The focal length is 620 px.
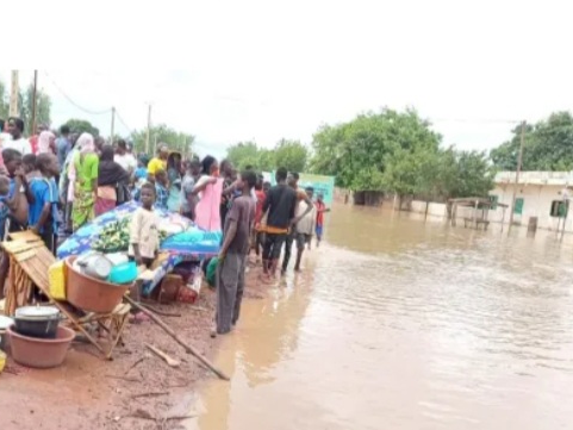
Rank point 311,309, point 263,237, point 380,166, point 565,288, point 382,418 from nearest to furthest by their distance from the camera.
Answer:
point 382,418
point 311,309
point 263,237
point 565,288
point 380,166

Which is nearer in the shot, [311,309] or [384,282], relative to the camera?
[311,309]

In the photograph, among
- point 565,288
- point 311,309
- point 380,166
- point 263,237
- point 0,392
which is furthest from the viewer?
point 380,166

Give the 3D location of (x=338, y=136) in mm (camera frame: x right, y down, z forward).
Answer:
(4341, -6558, 52421)

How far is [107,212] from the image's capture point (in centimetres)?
692

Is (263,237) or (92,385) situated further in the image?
(263,237)

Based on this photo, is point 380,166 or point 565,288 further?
point 380,166

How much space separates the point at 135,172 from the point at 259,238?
2.69 m

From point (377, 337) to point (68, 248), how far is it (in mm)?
3707

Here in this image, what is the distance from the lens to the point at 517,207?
44.8 metres

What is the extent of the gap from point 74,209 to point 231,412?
13.3 feet

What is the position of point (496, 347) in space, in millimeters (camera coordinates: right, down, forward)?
(2561, 1621, 7818)

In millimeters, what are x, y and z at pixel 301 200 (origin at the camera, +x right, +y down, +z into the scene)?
(262, -247, 10825)

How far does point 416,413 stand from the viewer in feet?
17.0

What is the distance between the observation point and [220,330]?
6.49 m

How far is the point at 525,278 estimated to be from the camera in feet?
48.4

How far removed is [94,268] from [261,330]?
293cm

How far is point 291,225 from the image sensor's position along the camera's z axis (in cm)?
1009

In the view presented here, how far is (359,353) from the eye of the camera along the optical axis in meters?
6.72

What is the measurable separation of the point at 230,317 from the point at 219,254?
70 cm

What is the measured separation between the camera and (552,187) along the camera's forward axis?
4107cm

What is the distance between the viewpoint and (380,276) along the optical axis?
12.4 meters

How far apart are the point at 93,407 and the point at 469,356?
4.63 meters
